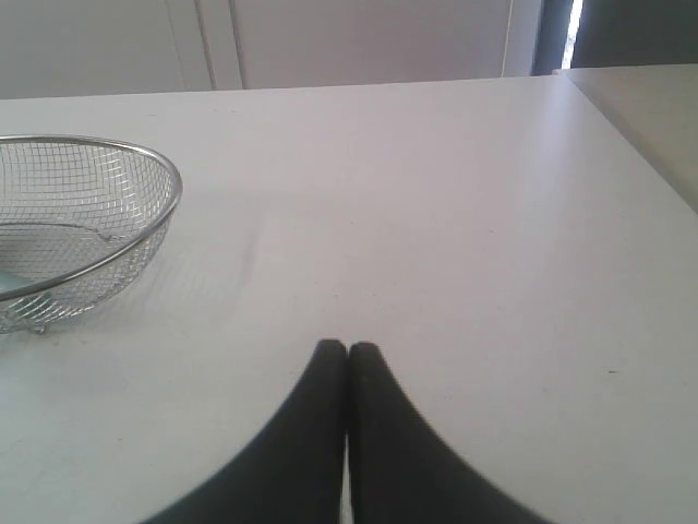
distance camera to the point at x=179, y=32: 876 mm
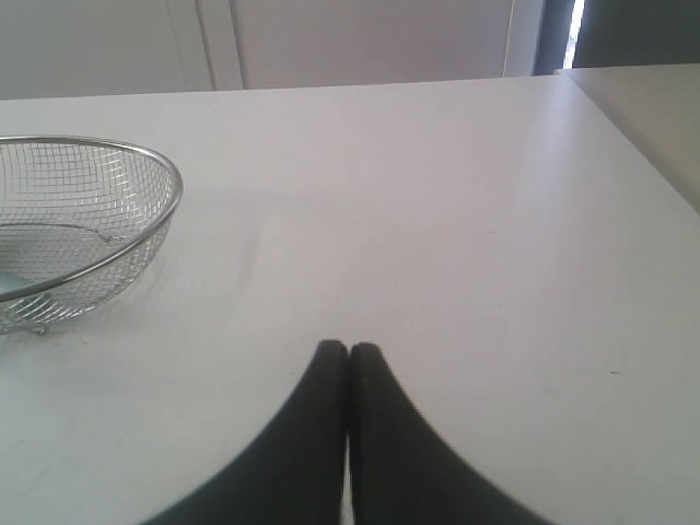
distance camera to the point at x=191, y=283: 374 mm
